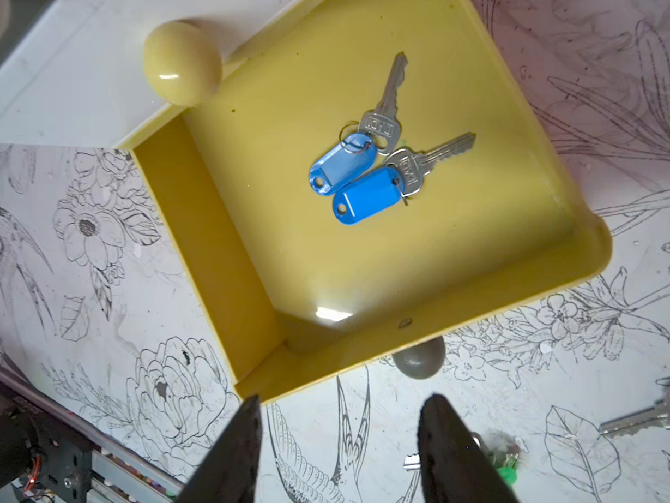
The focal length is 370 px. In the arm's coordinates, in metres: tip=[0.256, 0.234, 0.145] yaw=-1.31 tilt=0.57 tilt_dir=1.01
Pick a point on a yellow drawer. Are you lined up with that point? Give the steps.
Yellow drawer: at (395, 278)
Where the gripper would land: (436, 288)
Gap right in the picture ≈ -0.025 m
Gap up in the picture ≈ 0.004 m
Picture right, in the arm's axes = (cos(yaw), sin(yaw)) = (cos(-1.31), sin(-1.31)) = (0.258, -0.966)
Picture up, in the arm's axes = (-sin(yaw), cos(yaw)) = (0.966, 0.258)
Move = gap right * picture right + gap up * picture up = -0.025 * (0.258, -0.966) + 0.004 * (0.966, 0.258) = (-0.003, 0.025) m
Target = tip + move = (0.256, 0.234) + (-0.003, 0.025) = (0.253, 0.259) m
Distance to move = sqrt((-0.003)^2 + 0.025^2) = 0.025 m
Lined up (within 0.02 m)? 0.025 >= 0.02, so no
